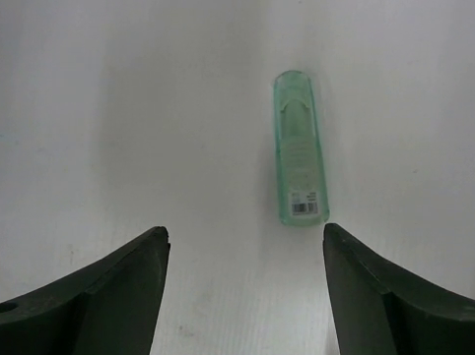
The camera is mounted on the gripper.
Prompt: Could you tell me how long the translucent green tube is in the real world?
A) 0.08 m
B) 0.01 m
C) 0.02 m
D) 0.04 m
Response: A

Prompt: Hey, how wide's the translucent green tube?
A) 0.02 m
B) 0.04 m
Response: A

